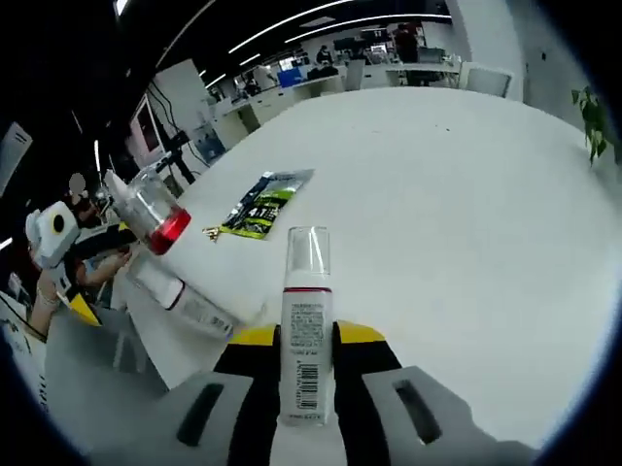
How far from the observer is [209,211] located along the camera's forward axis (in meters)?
0.400

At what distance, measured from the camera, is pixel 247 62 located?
12.208 feet

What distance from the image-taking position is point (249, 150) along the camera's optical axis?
0.591 meters

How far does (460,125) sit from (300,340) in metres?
0.518

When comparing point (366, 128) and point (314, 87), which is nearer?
point (366, 128)

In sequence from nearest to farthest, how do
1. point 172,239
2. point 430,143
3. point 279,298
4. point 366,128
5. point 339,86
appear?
point 172,239 → point 279,298 → point 430,143 → point 366,128 → point 339,86

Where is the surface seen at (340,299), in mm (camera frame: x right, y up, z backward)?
(30, -61, -182)

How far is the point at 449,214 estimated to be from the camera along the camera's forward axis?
0.648 ft

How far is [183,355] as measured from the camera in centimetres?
18.4

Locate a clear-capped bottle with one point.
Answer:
(305, 330)

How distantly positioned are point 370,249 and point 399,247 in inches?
1.22

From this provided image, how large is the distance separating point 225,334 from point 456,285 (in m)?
0.229

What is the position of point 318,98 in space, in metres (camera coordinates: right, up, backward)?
(0.053, 0.705, -0.907)

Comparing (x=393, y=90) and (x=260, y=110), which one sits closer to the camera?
(x=393, y=90)

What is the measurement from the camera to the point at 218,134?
10.385 feet

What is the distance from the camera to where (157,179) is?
0.113 meters

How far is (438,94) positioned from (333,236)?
2.479 ft

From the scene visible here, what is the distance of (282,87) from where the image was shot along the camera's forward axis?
2270 millimetres
